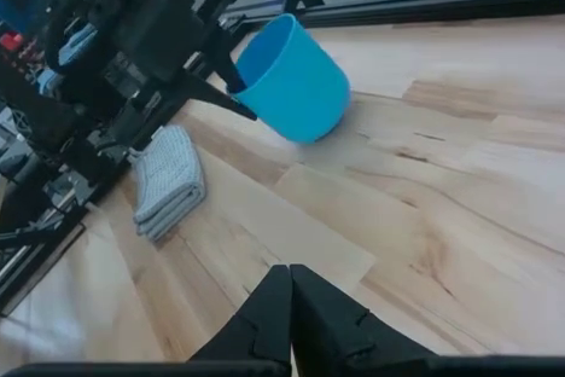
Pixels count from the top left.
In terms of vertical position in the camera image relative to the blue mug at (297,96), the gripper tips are further down.
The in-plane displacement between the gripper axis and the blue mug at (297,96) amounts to 3.1 cm to the right and 3.0 cm up.
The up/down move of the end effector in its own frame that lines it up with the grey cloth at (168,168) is 7.6 cm down.
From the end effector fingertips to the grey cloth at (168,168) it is 44.4 cm.
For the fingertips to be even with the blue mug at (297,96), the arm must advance 25.2 cm.
